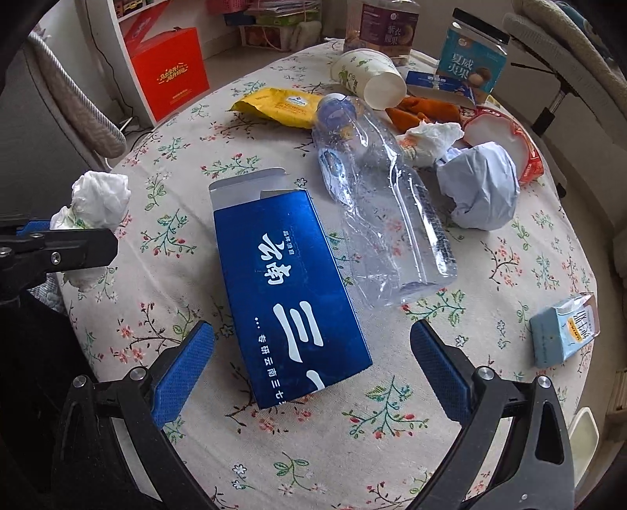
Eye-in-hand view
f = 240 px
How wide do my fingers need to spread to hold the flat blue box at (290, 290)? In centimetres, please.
Around 5.5 centimetres across.
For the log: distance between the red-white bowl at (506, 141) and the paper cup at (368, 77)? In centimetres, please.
Around 16.7 centimetres.
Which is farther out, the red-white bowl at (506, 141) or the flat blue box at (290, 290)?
I'd go with the red-white bowl.
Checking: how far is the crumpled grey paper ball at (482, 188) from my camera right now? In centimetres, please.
Maybe 13.3 centimetres.
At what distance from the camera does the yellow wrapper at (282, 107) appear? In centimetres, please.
21.1 centimetres.
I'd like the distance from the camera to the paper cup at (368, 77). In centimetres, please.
Maybe 19.5 centimetres.
